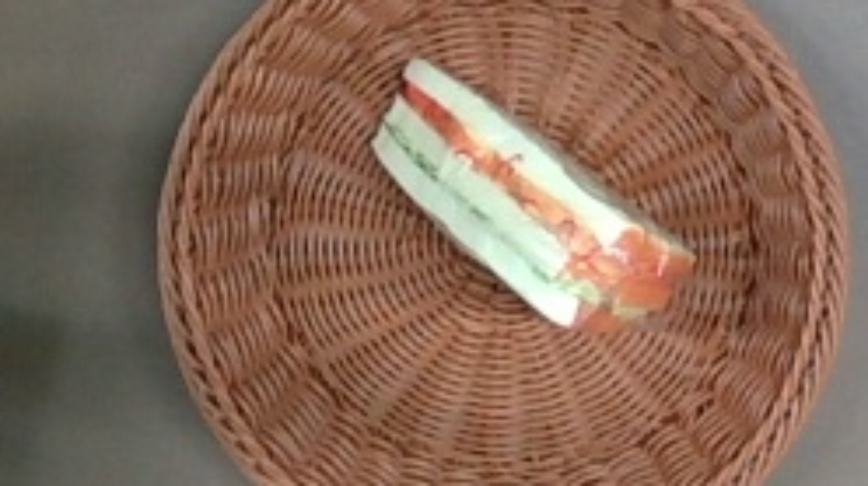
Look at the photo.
If the robot must push one through a tight opening, which is the riskier choice, the sandwich or the basket seen at (477,445)?
the basket
Which would take more copies to span the length of a table: the sandwich or the basket seen at (477,445)?
the sandwich
